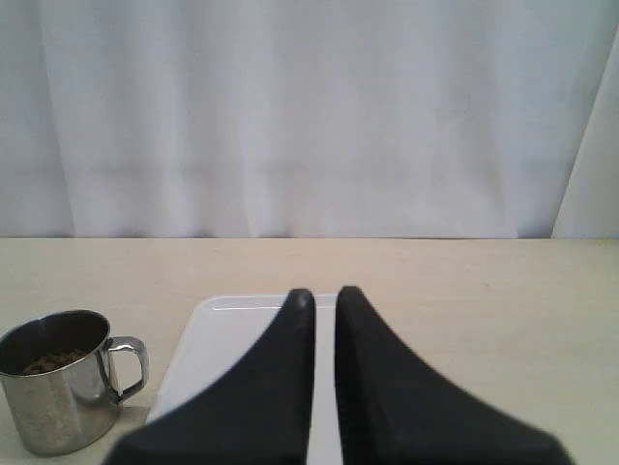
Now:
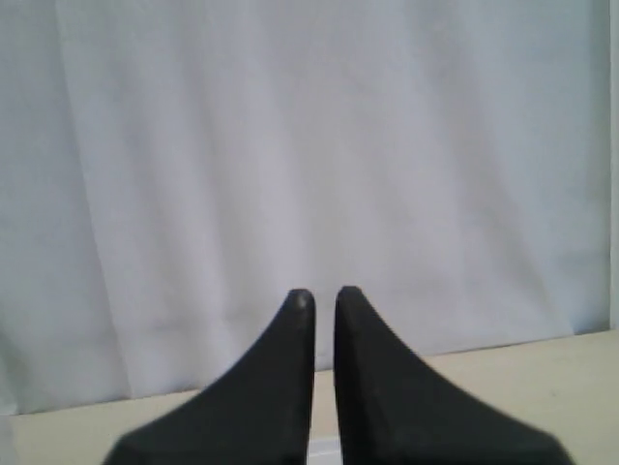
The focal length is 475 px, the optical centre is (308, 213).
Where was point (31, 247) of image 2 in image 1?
out of view
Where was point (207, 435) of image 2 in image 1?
on the gripper
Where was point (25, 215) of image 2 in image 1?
out of view
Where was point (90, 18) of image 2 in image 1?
out of view
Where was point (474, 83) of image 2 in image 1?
out of view
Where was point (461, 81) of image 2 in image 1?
out of view
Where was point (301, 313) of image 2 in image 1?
on the gripper
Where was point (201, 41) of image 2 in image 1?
out of view
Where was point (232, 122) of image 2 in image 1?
out of view
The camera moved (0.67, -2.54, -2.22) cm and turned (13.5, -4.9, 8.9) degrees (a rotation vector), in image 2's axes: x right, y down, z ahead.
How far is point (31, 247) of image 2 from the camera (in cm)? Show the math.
In image 1: out of view, so can't triangulate
Depth ≈ 56.8 cm
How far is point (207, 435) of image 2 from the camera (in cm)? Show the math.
In image 1: it moves with the camera, so can't triangulate
Depth ≈ 5.5 cm
